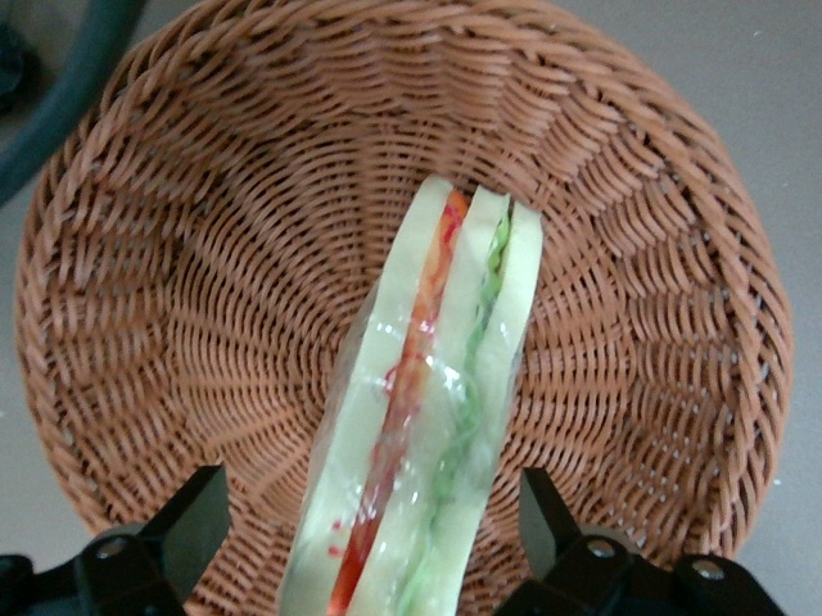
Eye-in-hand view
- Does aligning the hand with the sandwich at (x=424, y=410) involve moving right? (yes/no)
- Yes.
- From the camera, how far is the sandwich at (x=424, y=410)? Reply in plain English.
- Looking through the camera, the sandwich at (x=424, y=410) is about 14.2 centimeters away.
